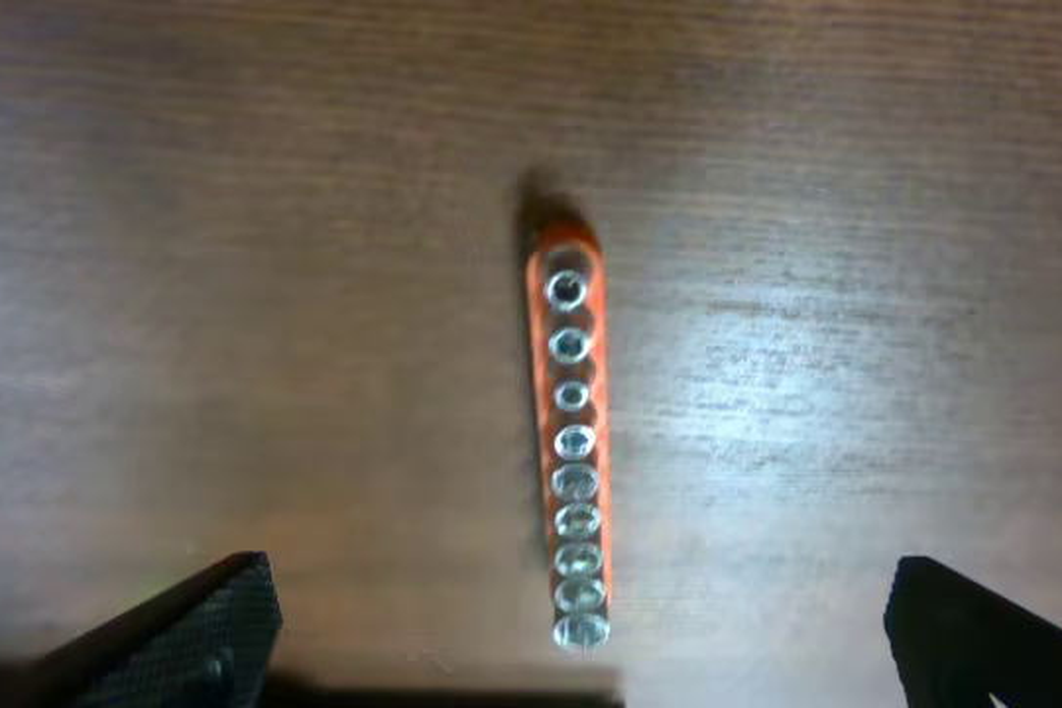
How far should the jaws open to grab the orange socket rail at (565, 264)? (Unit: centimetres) About 1.7 centimetres.
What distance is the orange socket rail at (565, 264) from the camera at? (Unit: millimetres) About 133 millimetres.
